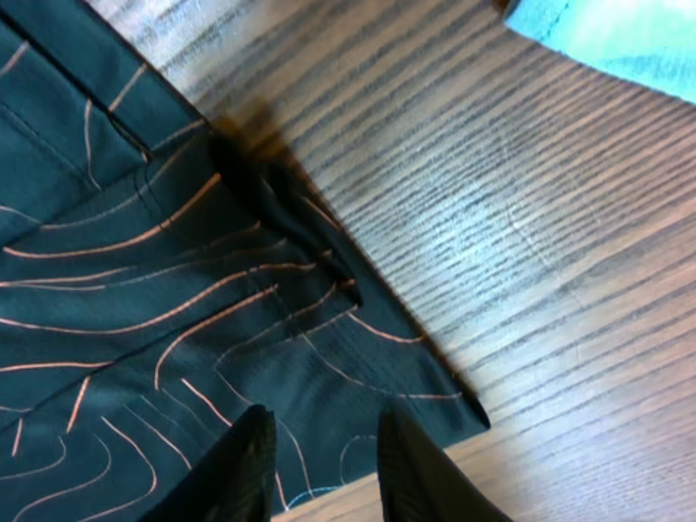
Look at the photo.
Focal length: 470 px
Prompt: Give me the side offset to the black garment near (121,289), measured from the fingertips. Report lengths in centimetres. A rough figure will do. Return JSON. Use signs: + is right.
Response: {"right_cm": -6}

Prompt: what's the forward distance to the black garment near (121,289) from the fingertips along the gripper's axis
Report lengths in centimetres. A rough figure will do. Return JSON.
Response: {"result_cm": 4}

